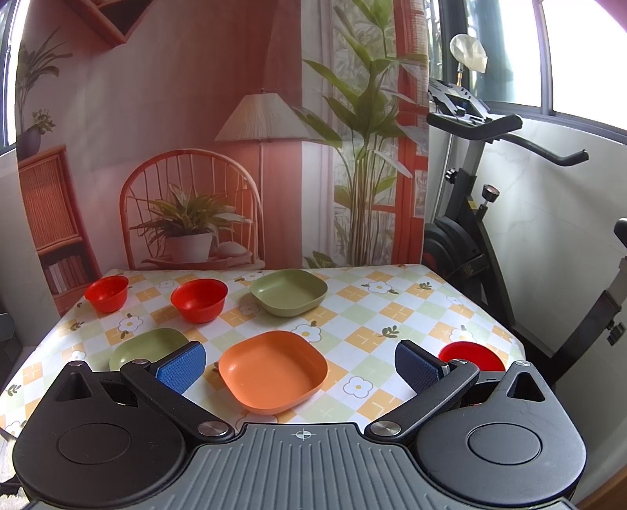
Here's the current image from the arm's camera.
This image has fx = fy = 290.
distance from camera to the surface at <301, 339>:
46 cm
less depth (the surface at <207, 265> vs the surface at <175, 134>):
the surface at <175, 134>
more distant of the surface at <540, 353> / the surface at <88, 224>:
the surface at <88, 224>
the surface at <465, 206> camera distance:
80 cm
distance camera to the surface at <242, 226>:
82 cm
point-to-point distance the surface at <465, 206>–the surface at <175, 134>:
87 cm
